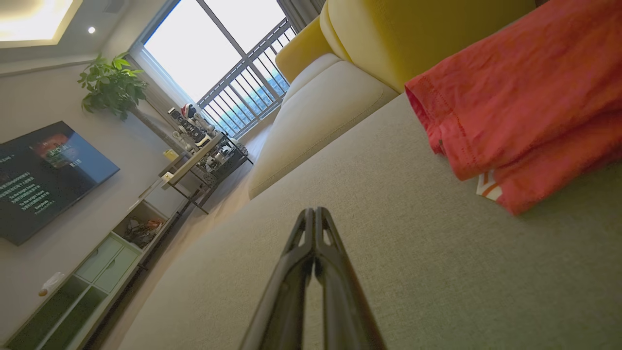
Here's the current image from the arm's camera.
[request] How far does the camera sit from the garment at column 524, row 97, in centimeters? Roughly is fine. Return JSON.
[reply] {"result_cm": 18}
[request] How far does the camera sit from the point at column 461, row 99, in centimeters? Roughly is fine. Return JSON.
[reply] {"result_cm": 21}
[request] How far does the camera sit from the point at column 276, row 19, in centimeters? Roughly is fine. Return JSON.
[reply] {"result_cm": 338}
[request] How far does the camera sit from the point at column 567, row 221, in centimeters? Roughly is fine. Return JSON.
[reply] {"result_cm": 15}
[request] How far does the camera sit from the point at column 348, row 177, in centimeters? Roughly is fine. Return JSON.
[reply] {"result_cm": 33}
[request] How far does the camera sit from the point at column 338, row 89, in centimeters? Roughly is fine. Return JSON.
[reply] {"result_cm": 89}
